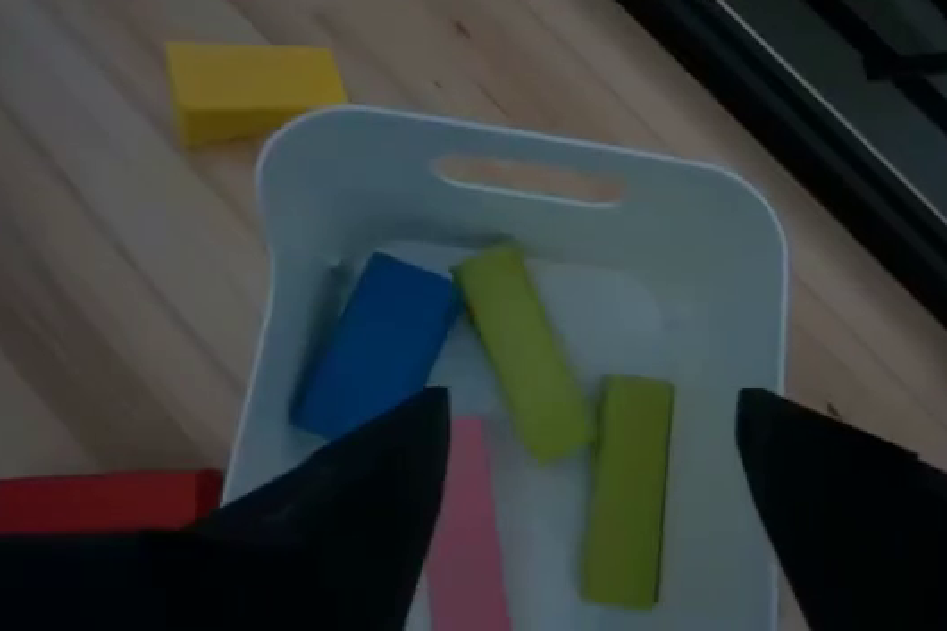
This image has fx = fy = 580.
Of the blue block at pixel [368, 372] and the red block at pixel [122, 503], how many sit further left in the photo than the red block at pixel [122, 503]: none or one? None
If this photo were mirrored by mistake, on which side of the red block at pixel [122, 503] would the blue block at pixel [368, 372] appear, left or right? Left
